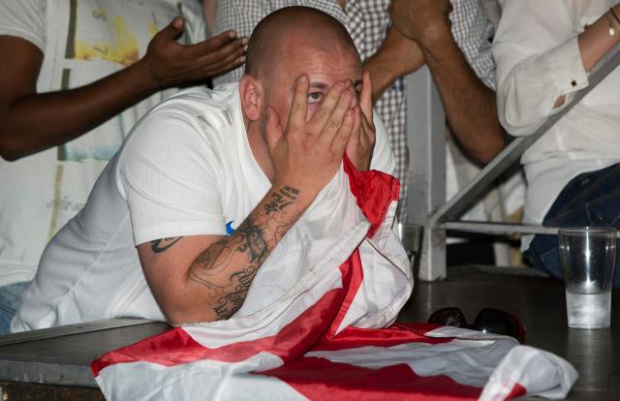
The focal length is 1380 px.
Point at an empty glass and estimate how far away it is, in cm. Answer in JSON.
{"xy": [588, 274], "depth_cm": 211.6}
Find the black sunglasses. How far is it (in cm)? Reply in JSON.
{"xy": [482, 322], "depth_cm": 201.7}
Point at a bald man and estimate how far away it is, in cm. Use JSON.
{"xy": [212, 184], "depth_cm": 209.5}
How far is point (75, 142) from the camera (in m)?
2.758
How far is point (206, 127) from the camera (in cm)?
217.6
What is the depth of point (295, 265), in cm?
196.9
